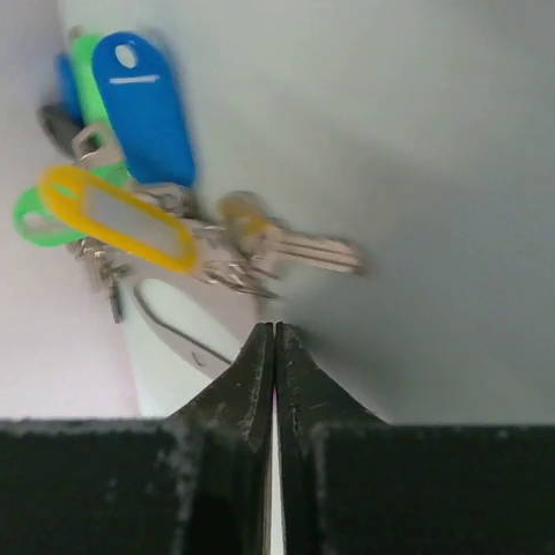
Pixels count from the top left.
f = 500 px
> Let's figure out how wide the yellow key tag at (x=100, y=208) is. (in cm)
1.6 centimeters
